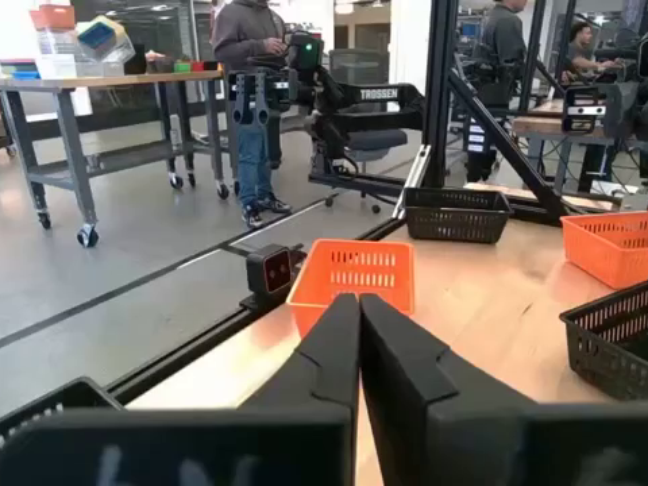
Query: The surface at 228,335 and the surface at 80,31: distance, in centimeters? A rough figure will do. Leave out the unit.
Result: 294
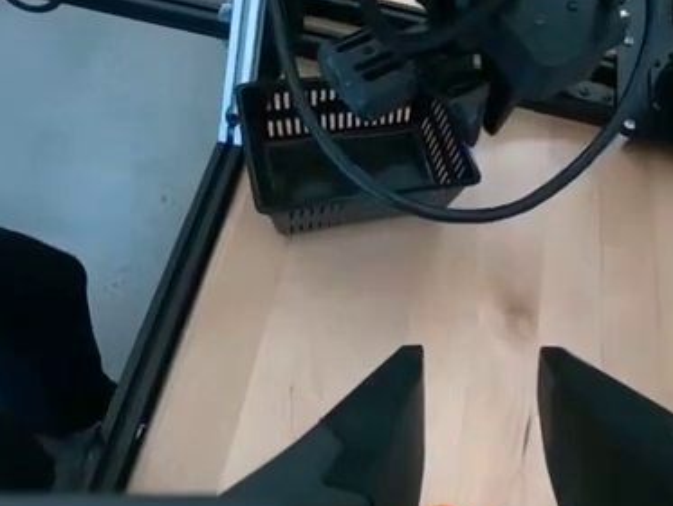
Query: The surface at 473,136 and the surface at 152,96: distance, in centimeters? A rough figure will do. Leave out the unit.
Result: 129
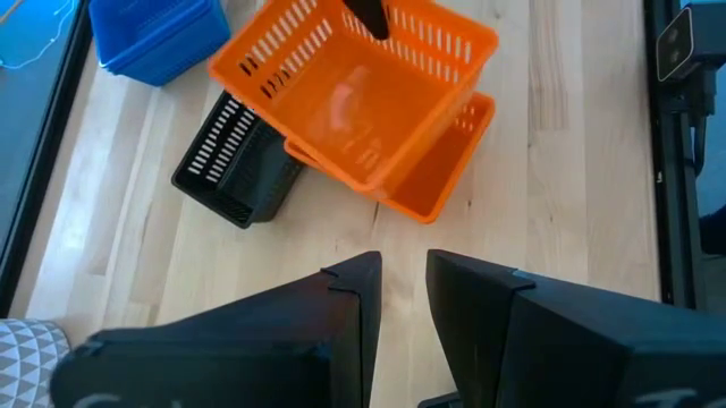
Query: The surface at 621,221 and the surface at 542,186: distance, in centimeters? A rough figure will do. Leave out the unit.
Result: 7
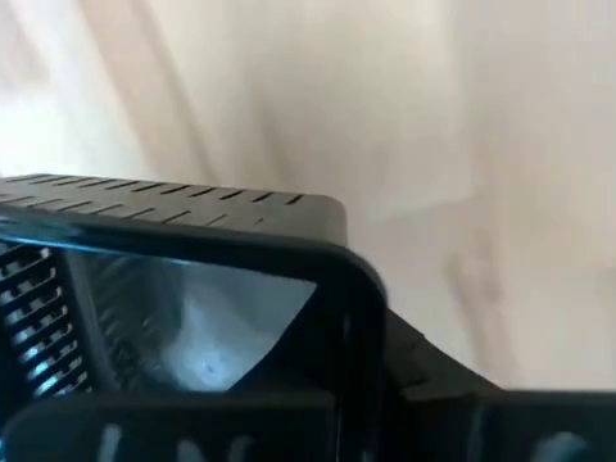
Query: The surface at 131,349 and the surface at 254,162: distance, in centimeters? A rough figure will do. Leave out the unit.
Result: 10
